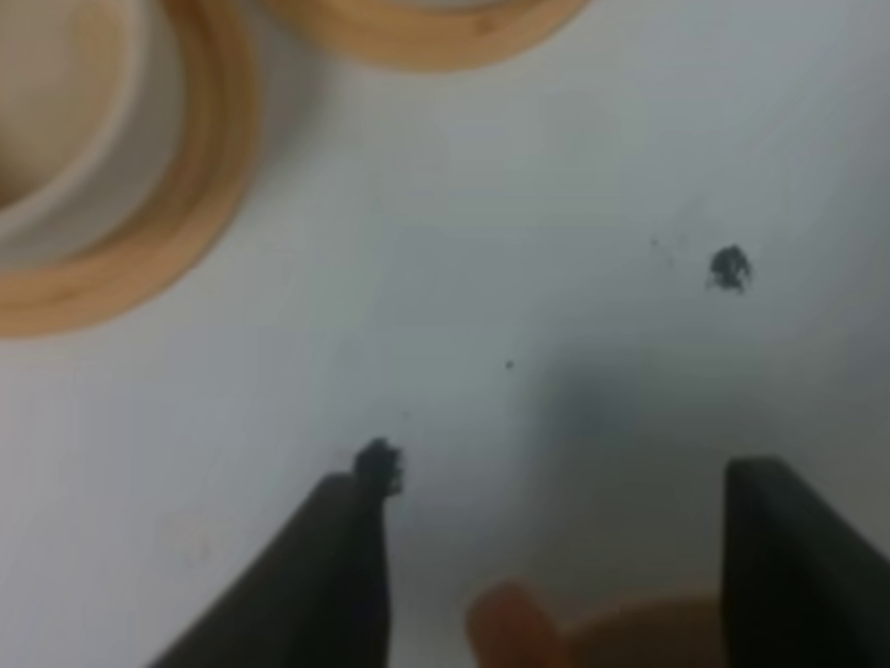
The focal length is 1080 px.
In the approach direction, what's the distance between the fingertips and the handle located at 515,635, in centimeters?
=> Around 4.4 cm forward.
